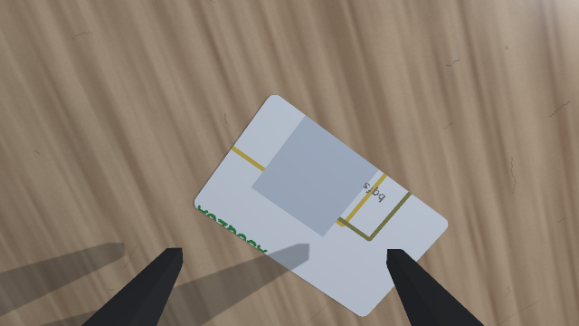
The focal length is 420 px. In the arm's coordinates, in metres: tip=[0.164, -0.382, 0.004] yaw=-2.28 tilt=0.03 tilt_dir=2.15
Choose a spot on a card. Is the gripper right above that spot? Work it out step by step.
Card: pixel (317, 206)
Where the gripper would land: (286, 217)
Gap right in the image ≈ 0.012 m
Gap up in the image ≈ 0.004 m
Image right, in the arm's axes = (cos(yaw), sin(yaw)) = (cos(-2.28), sin(-2.28)) = (-0.651, -0.759)
Image up, in the arm's axes = (-sin(yaw), cos(yaw)) = (0.759, -0.651)
Move = gap right * image right + gap up * image up = 0.012 * (-0.651, -0.759) + 0.004 * (0.759, -0.651) = (-0.005, -0.012) m
Target = tip + move = (0.164, -0.382) + (-0.005, -0.012) = (0.159, -0.394) m
Distance to move = sqrt((-0.005)^2 + (-0.012)^2) = 0.013 m
Lined up (within 0.02 m)? 0.013 < 0.02, so yes
